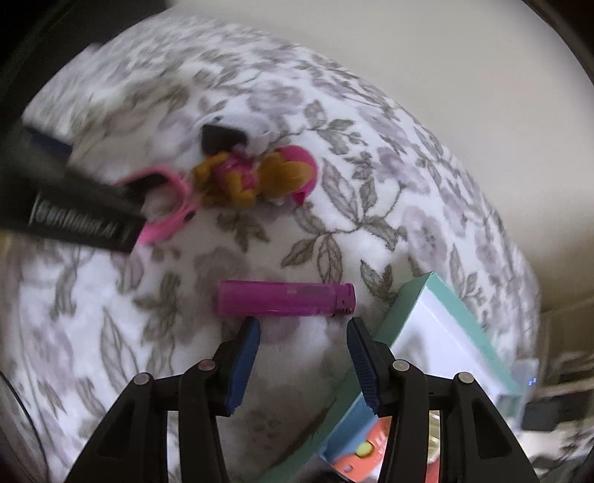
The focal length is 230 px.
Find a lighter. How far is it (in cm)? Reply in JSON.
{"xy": [286, 299], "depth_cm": 12.2}
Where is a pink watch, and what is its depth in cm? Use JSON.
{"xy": [167, 208], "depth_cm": 12.7}
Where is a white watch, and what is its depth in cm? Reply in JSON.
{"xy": [238, 130], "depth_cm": 12.7}
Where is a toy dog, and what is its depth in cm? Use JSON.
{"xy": [256, 175], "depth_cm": 12.7}
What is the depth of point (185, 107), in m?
0.158
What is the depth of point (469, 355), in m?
0.154
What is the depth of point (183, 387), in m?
0.060
